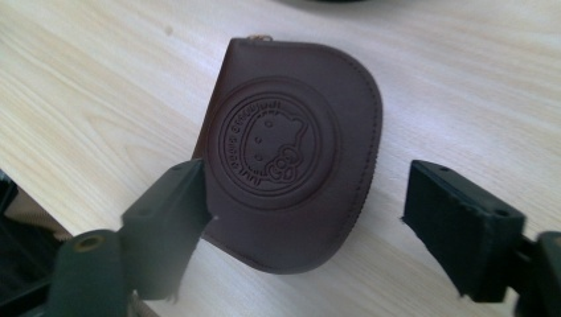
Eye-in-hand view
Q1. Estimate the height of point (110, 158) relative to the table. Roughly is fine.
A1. 0 cm

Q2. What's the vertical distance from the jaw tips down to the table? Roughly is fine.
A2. 4 cm

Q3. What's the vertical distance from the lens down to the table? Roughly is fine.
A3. 15 cm

